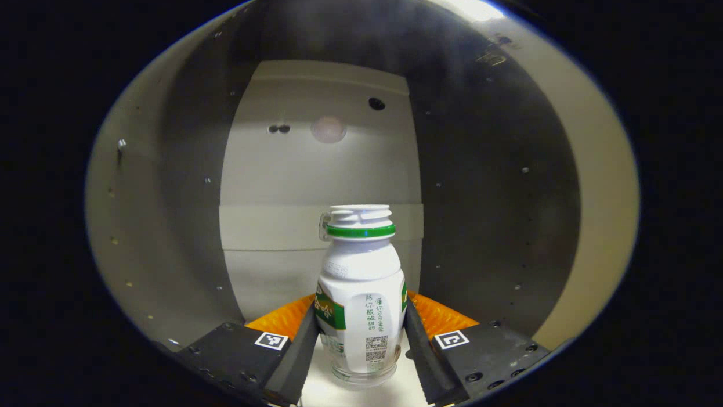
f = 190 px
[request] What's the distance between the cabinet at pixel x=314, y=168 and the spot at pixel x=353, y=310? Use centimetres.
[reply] About 24.6 centimetres
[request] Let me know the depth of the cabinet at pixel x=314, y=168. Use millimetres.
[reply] About 282 millimetres
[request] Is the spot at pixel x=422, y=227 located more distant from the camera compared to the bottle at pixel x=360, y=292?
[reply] Yes
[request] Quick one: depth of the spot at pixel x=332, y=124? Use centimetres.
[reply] About 29.1 centimetres
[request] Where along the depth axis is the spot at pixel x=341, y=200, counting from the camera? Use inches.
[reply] About 11.7 inches
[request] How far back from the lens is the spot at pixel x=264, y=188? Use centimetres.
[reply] About 25.6 centimetres
